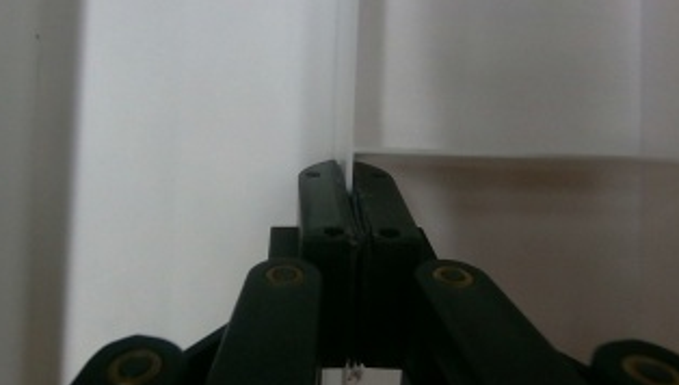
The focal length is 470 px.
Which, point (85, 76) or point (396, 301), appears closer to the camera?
point (396, 301)

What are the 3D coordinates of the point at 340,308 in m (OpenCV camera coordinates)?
(0.000, 0.021, 0.086)

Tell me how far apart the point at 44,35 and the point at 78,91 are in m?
0.03

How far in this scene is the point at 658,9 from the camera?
0.655 ft

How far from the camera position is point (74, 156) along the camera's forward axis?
7.22 inches

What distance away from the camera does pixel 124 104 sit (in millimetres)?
185

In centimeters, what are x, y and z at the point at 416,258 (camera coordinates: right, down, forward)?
(1.3, 1.2, 8.5)

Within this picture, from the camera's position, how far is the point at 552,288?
8.11 inches

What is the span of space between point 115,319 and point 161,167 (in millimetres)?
67

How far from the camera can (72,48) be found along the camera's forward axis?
0.18 meters

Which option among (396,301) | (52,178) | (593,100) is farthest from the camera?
(593,100)

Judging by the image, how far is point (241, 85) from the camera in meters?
0.19

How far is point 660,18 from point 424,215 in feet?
0.40

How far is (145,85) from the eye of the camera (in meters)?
0.19

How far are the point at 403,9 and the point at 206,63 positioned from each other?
0.08 metres

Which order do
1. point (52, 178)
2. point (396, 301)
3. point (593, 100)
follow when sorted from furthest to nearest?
point (593, 100) > point (52, 178) > point (396, 301)

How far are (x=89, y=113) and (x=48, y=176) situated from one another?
31 mm

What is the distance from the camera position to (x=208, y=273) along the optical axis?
19.2 cm

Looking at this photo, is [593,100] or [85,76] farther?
[593,100]

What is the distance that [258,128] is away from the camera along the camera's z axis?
0.626 feet

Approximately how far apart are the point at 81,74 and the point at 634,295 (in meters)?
0.25

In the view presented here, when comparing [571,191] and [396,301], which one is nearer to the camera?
[396,301]

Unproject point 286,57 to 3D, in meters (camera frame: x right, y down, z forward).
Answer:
(-0.022, -0.055, 0.190)
